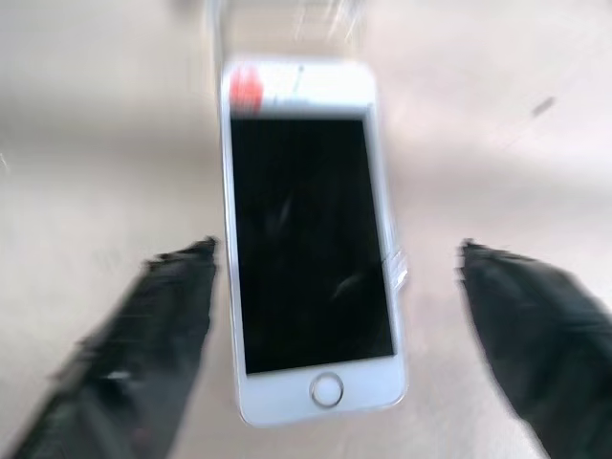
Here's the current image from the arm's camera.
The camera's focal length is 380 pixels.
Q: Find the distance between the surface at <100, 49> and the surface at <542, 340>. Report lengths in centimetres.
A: 16
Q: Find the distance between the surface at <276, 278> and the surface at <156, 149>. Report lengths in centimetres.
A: 6
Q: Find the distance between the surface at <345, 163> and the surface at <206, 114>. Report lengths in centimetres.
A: 6
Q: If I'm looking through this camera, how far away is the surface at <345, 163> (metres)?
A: 0.14
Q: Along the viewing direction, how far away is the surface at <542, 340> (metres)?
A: 0.07
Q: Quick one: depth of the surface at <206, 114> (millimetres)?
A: 140
